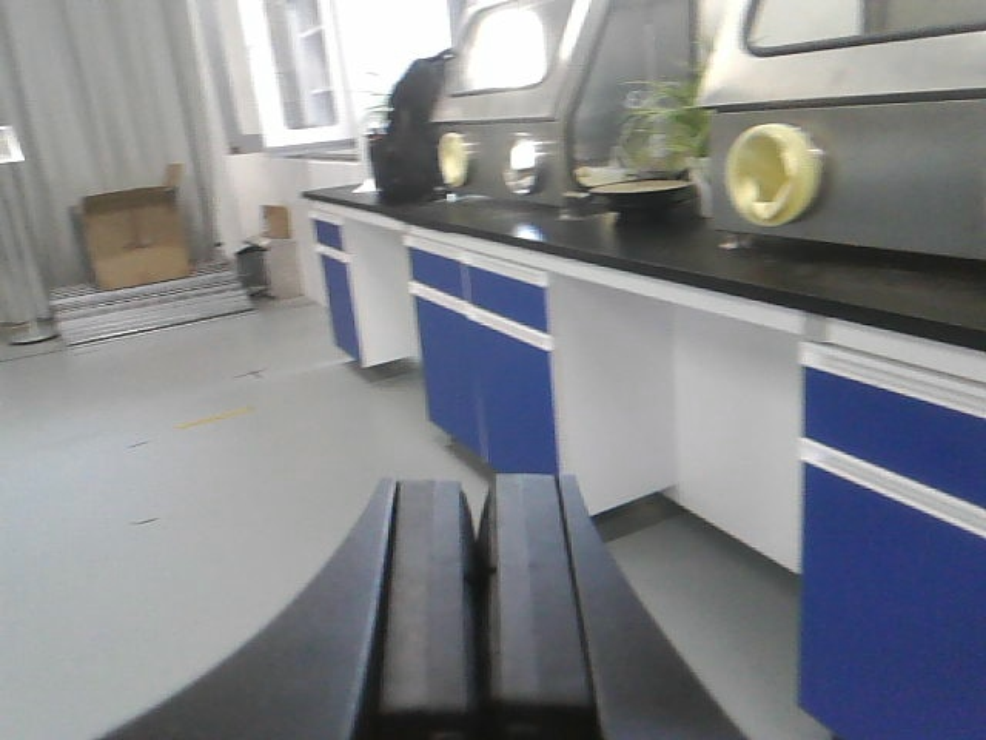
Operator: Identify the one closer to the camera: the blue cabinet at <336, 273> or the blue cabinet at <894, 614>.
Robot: That's the blue cabinet at <894, 614>.
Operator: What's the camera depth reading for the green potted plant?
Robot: It's about 178.8 centimetres away.
